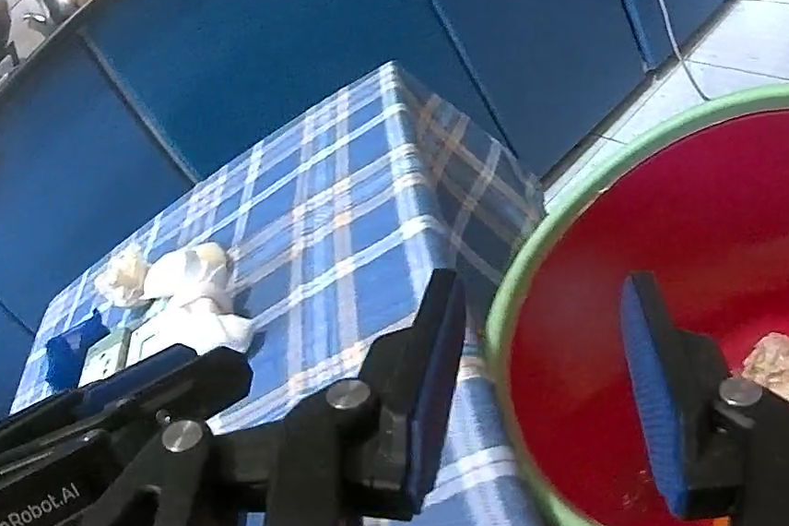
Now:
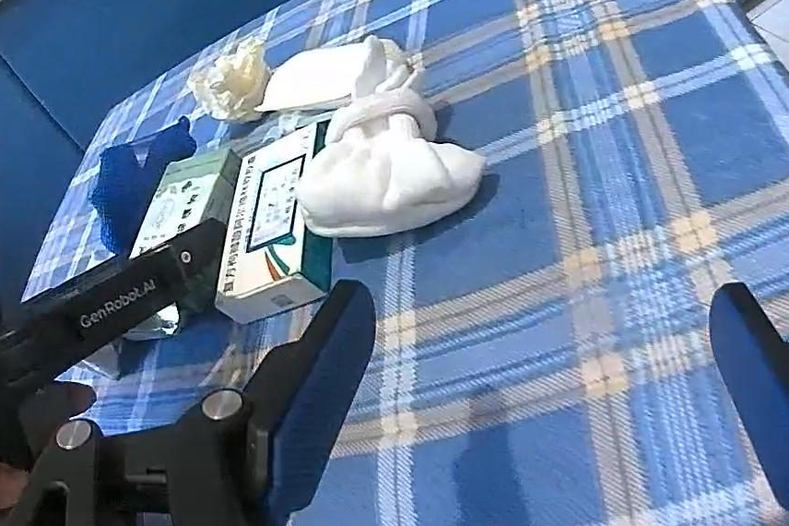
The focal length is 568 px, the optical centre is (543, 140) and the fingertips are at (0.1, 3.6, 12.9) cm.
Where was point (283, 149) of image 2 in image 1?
[153, 325]
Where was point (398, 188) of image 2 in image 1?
[201, 348]
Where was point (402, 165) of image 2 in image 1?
[204, 331]
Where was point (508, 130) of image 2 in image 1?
[275, 301]
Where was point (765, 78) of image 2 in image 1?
[415, 245]
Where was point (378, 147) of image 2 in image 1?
[192, 321]
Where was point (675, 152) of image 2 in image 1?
[353, 306]
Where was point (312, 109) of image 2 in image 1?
[170, 296]
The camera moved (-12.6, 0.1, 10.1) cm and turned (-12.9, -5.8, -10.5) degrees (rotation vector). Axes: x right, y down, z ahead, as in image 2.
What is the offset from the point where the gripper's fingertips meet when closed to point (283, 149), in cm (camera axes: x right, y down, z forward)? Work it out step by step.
Match in image 1: (153, 325)
Lens distortion: too large to triangulate
Depth by eye ~ 25.2 cm
Right of the camera ~ -12.5 cm
Down from the camera ~ 0.4 cm
Offset = (right, down, depth) - fingertips = (-12.5, 0.4, 25.2) - (0.1, 3.6, 12.9) = (-12.6, -3.2, 12.3) cm
Would closing now pinch that exact spot? no
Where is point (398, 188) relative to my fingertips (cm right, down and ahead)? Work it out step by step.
Match in image 1: (201, 348)
Lens distortion: too large to triangulate
Depth by eye ~ 19.7 cm
Right of the camera ~ -5.2 cm
Down from the camera ~ 1.7 cm
Offset = (right, down, depth) - fingertips = (-5.2, 1.7, 19.7) - (0.1, 3.6, 12.9) = (-5.3, -1.9, 6.8) cm
Would closing now pinch that exact spot? no
